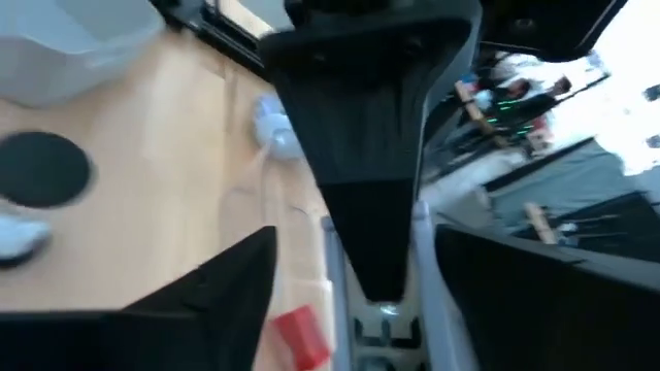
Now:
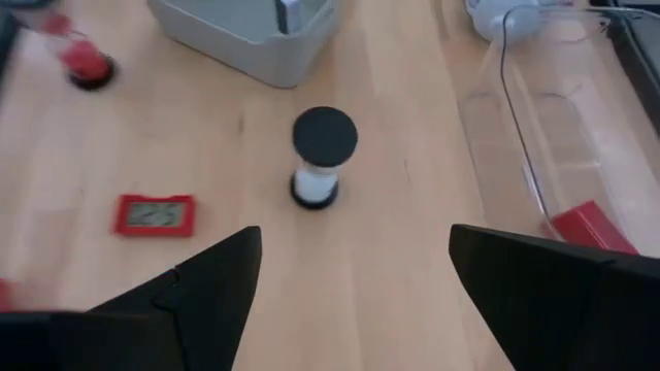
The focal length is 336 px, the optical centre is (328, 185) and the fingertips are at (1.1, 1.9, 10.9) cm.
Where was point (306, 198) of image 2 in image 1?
out of view
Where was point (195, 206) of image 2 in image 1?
out of view
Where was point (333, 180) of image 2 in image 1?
[42, 231]
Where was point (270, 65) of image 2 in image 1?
[10, 65]
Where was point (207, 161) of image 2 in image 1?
out of view
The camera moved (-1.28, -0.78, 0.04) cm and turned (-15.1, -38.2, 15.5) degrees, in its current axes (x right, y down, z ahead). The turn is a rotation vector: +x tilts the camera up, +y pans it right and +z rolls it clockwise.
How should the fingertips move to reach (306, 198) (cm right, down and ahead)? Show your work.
Same point in image 1: out of view, so can't triangulate
Depth by eye ≈ 30.8 cm
Right of the camera = (x - centre x) * depth / focal length = (306 - 328) * 30.8 / 336 = -2.0 cm
Down from the camera = (y - centre y) * depth / focal length = (198 - 185) * 30.8 / 336 = 1.2 cm
Offset = (right, down, depth) - fingertips = (-2.0, 1.2, 30.8) - (1.1, 1.9, 10.9) = (-3.1, -0.7, 19.9) cm
Between the fingers? no
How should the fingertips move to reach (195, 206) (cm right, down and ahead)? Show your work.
Same point in image 1: out of view, so can't triangulate
Depth by eye ≈ 30.0 cm
Right of the camera = (x - centre x) * depth / focal length = (195 - 328) * 30.0 / 336 = -11.9 cm
Down from the camera = (y - centre y) * depth / focal length = (206 - 185) * 30.0 / 336 = 1.9 cm
Offset = (right, down, depth) - fingertips = (-11.9, 1.9, 30.0) - (1.1, 1.9, 10.9) = (-13.0, 0.0, 19.1) cm
Between the fingers? no
